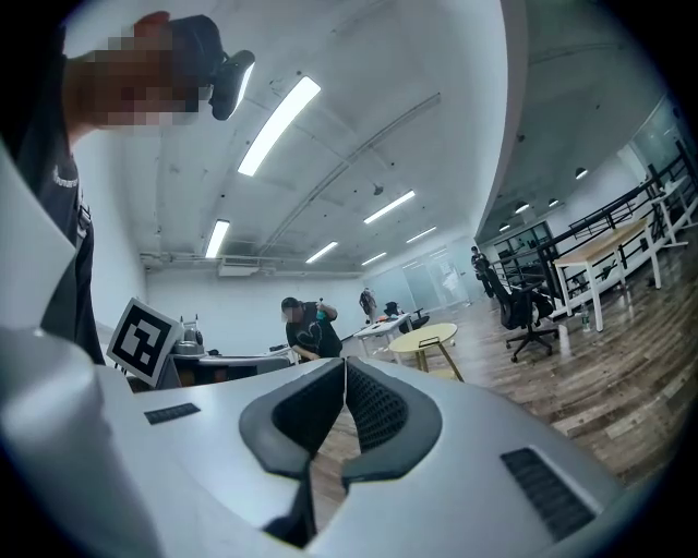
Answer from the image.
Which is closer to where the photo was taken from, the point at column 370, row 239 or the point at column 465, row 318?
point at column 465, row 318

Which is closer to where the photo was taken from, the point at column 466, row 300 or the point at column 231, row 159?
point at column 231, row 159

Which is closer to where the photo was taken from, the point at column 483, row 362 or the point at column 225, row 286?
point at column 483, row 362

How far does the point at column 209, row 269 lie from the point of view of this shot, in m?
3.65

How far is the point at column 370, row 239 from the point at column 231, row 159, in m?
5.81

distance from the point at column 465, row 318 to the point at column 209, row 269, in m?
6.66

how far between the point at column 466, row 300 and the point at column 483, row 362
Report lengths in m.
4.61

